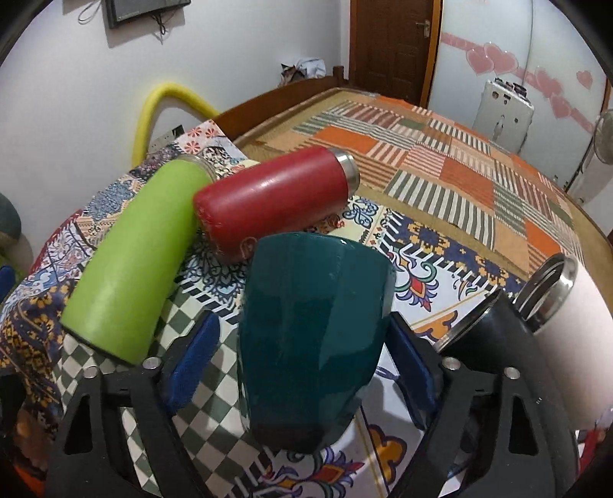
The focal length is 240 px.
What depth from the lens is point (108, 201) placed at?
0.34 metres

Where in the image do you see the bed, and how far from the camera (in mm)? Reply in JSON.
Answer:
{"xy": [440, 153], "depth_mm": 610}

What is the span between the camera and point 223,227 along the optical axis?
0.14 metres

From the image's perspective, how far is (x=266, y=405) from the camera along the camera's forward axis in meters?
0.07

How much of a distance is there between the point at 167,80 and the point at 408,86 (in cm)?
215.7

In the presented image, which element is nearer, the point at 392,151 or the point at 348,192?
the point at 348,192

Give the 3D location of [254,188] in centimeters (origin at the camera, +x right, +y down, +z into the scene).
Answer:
(-2.9, -4.3, 14.7)

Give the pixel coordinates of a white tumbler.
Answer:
(566,318)

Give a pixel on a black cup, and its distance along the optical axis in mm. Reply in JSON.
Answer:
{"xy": [482, 329], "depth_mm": 76}

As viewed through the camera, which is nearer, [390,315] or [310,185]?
[390,315]

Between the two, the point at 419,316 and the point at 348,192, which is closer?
the point at 419,316

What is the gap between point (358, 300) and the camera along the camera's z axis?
8.1cm

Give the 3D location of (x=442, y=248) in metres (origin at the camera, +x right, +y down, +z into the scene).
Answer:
(0.124, -0.005, 0.180)

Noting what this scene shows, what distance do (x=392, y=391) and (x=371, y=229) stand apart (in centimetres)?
12.9

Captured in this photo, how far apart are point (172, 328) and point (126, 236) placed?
2.79 inches

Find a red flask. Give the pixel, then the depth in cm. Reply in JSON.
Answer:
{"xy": [276, 199], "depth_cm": 15.1}

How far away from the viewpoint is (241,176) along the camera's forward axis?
0.498ft

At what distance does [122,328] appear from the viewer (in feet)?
0.32

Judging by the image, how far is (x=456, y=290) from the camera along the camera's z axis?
154 mm

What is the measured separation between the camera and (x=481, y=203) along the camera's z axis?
18.58 inches

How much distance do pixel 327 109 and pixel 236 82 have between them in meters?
0.77

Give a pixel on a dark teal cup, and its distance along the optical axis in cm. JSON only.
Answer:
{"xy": [310, 326], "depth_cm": 7.6}
